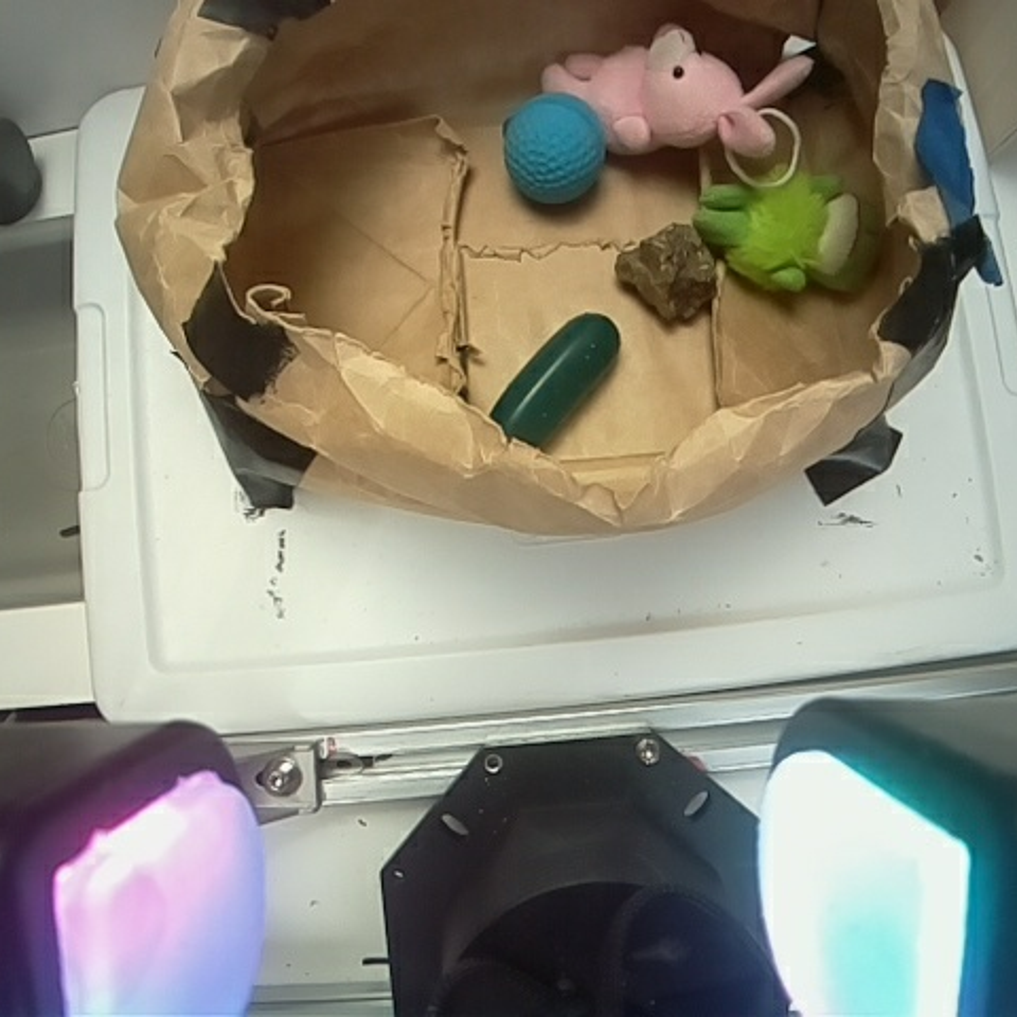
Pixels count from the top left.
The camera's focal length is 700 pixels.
- Suppose the blue textured ball stays put and the green plush toy is blown away from it. Would the green plush toy drift to the right in the photo?
- Yes
- Sweeping the green plush toy away from the blue textured ball means moving it which way in the image, right or left?
- Right
- With pixel columns counted from the left edge, is the pink bunny's column minus the centre column negative or positive?
- Positive
